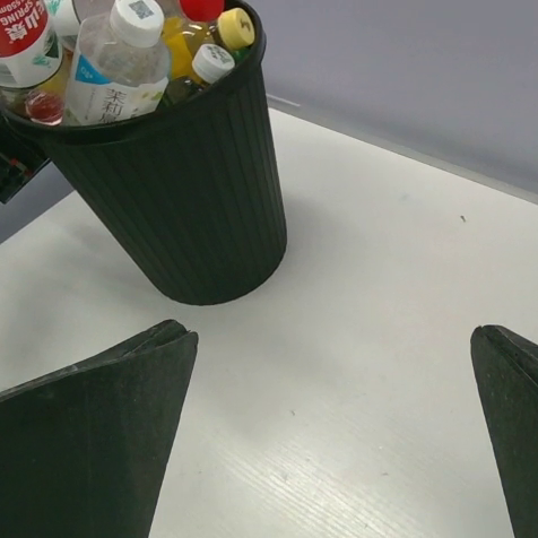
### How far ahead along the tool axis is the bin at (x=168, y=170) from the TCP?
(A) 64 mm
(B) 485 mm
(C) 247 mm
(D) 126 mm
(C)

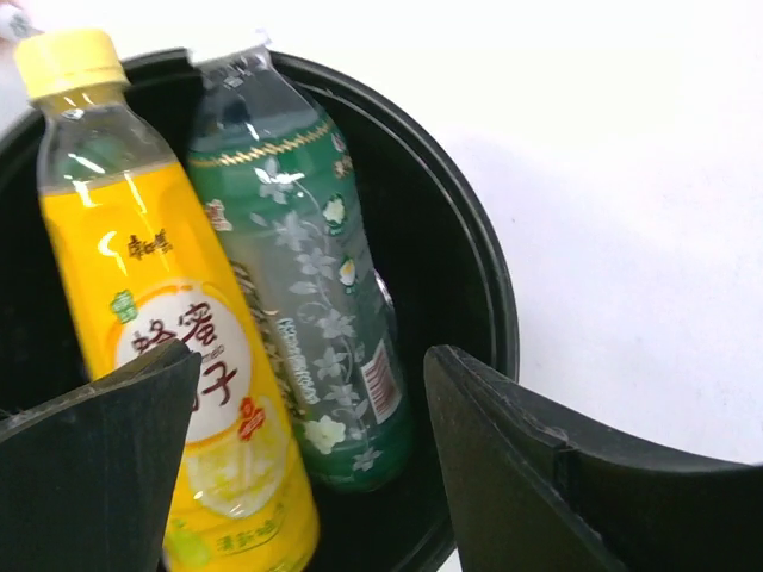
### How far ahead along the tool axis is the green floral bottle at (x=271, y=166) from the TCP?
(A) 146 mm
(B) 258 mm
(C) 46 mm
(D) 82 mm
(D)

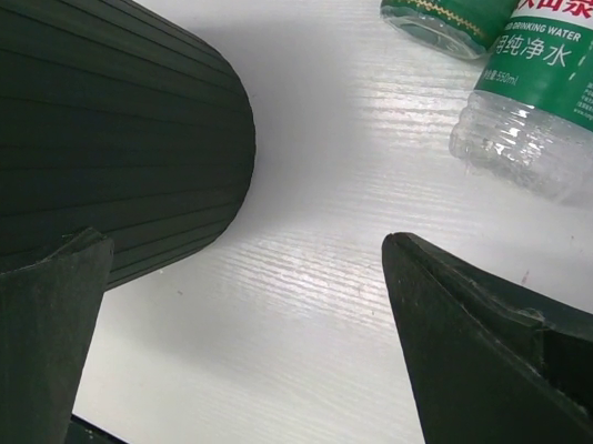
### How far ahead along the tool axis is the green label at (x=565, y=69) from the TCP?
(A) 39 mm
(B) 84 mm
(B)

